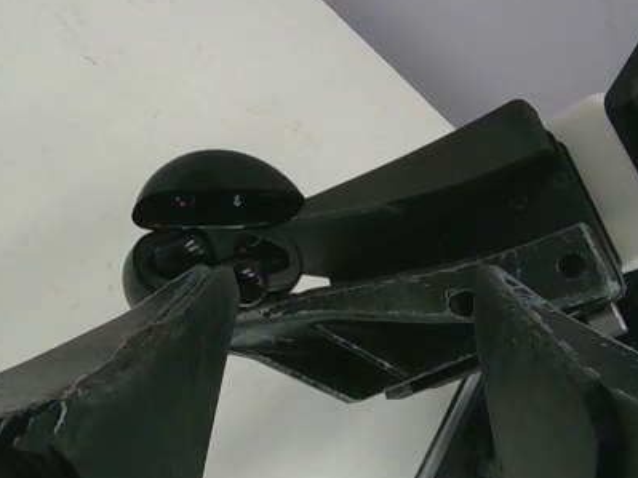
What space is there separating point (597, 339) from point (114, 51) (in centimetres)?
51.3

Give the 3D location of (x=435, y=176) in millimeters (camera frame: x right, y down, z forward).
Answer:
(37, -20, 199)

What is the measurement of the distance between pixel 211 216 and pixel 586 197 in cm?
11.7

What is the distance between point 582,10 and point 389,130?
22.8 cm

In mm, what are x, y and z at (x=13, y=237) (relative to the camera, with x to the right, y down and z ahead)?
(-201, -2, 421)

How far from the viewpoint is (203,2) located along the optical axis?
1.982 ft

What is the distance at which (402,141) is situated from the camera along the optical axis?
653 mm

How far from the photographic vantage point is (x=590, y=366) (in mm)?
84

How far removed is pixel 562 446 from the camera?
0.082m

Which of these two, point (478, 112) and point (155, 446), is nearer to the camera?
point (155, 446)

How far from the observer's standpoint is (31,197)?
43.8cm

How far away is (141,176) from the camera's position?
48.7cm

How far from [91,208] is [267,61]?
0.802 ft

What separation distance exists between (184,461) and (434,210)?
0.393 ft

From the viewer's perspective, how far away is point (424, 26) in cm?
69.6

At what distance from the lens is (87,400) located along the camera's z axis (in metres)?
0.075

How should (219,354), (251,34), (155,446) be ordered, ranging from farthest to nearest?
(251,34), (219,354), (155,446)

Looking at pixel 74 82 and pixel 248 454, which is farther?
pixel 74 82

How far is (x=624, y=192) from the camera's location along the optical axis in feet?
0.641

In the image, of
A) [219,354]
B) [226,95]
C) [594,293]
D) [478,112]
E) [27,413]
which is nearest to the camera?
[27,413]

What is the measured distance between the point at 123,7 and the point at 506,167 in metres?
0.465

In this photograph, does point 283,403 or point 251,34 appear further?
point 251,34

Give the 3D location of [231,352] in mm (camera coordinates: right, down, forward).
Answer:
(-26, 33, 189)
